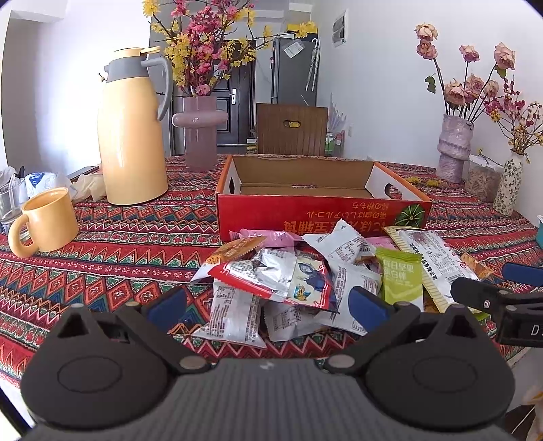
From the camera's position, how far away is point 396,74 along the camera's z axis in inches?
46.58

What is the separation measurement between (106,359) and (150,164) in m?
0.457

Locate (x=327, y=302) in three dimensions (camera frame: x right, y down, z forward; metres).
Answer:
(0.045, 0.057, 0.183)

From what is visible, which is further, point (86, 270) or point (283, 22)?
point (283, 22)

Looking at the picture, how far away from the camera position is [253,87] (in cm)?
429.1

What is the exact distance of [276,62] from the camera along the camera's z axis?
2679mm

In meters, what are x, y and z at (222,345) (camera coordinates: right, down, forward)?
(-0.039, 0.102, 0.197)

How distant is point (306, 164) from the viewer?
0.523 m

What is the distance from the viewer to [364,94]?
5.390 feet

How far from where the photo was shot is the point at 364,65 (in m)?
1.564

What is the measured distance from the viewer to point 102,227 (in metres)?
0.366

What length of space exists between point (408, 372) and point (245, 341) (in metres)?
0.160

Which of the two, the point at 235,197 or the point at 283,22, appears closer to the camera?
the point at 235,197

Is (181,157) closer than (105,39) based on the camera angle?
Yes

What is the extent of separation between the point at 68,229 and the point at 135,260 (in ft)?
0.506

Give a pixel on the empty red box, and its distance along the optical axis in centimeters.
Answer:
(322,217), 33.3 centimeters

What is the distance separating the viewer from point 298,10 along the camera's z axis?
278.1cm

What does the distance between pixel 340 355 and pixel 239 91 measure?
5017 millimetres
